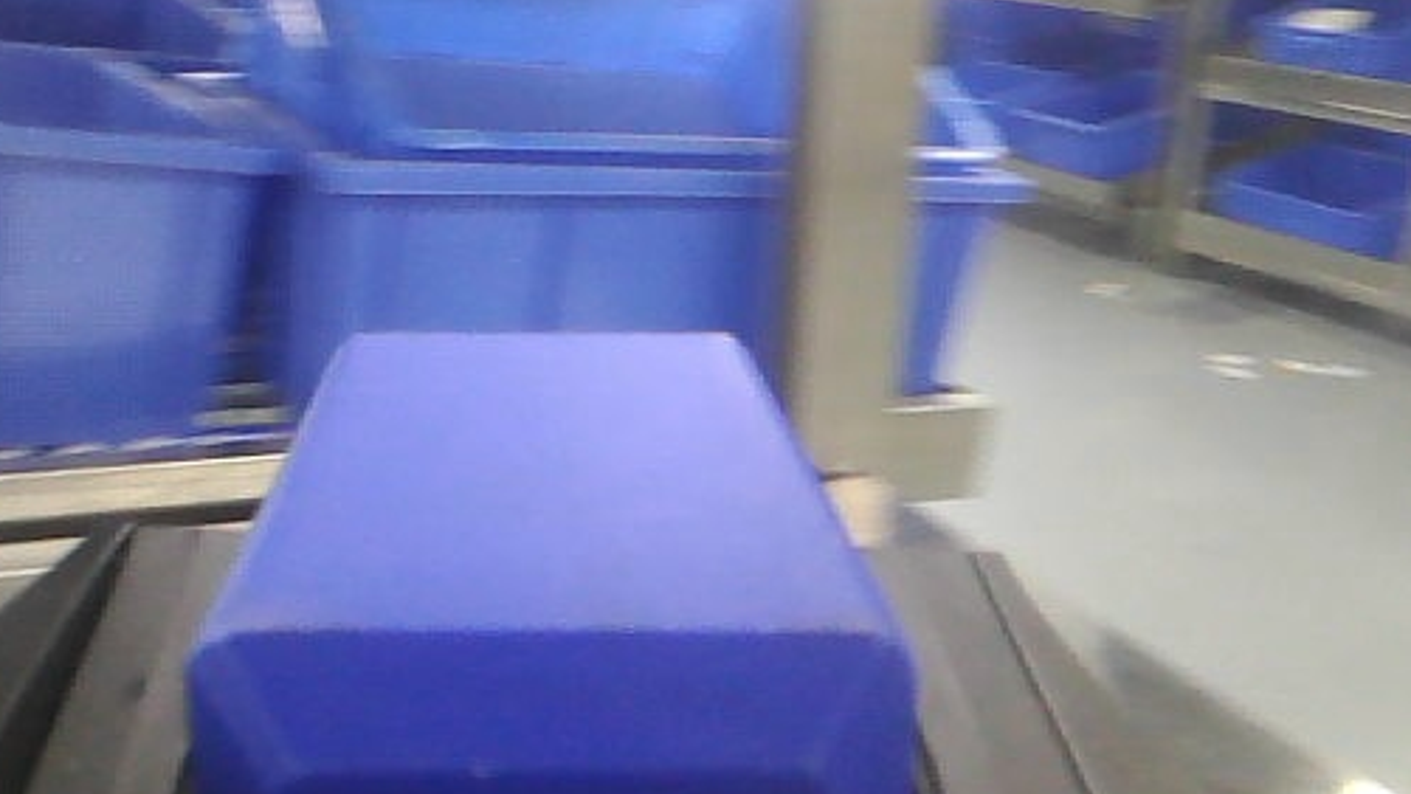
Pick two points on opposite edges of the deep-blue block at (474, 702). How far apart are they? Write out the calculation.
Physical size ~ 4.1 cm
Edge pixels: (192, 702), (913, 702)
Apparent size = 913 - 192 = 721 px
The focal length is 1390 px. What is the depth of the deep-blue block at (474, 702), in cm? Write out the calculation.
Distance from the camera = focal length * physical size / apparent size = 1390 * 4.1 / 721 = 7.9 cm
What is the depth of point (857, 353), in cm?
82.9
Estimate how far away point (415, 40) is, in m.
1.015
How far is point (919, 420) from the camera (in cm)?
89.2
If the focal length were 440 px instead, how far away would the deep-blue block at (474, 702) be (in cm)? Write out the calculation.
Distance from the camera = focal length * physical size / apparent size = 440 * 4.1 / 721 = 2.5 cm
